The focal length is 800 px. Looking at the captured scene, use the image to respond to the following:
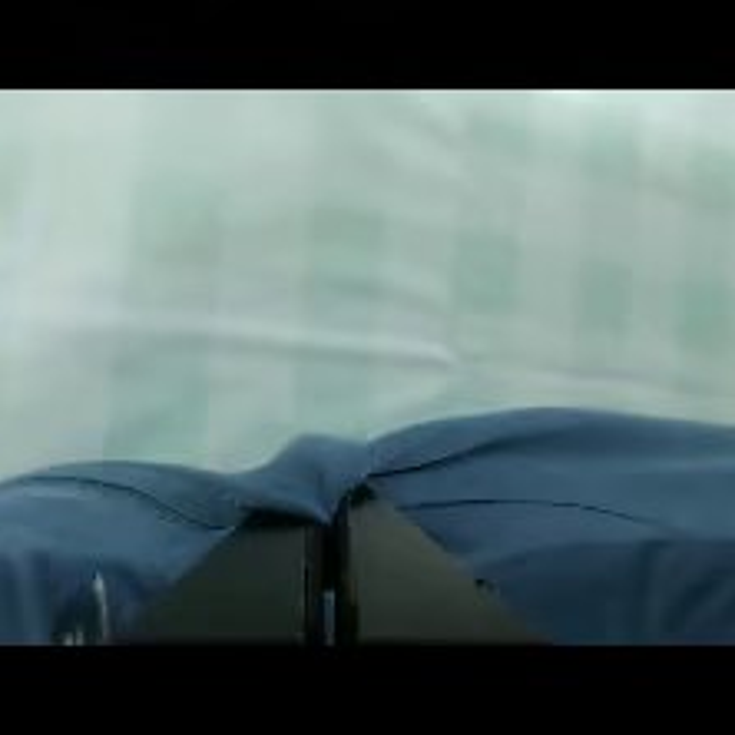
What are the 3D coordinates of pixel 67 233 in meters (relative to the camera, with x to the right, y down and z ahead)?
(-0.117, -0.053, 0.309)

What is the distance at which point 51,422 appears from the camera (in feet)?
1.004

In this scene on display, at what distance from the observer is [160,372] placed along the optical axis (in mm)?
325

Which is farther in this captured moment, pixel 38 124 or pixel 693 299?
pixel 693 299

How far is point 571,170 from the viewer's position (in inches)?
16.49

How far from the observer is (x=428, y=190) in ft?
1.248

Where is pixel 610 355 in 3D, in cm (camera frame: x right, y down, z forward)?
(13.1, -0.6, 43.4)

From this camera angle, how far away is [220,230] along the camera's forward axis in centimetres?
33.6

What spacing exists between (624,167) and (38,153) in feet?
0.974

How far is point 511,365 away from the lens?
404mm

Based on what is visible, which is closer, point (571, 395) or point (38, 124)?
point (38, 124)

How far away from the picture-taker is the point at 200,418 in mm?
332

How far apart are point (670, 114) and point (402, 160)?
175mm

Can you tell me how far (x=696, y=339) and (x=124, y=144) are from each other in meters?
0.329

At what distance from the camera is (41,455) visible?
30.4cm

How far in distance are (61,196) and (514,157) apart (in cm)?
21.8

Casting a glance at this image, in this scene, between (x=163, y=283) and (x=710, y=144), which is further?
(x=710, y=144)

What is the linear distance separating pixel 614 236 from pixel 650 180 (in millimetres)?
42

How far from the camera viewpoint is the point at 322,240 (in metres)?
0.357

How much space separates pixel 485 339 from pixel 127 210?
0.594ft

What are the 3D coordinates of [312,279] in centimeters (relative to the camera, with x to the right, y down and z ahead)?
(-2.4, -3.9, 35.5)
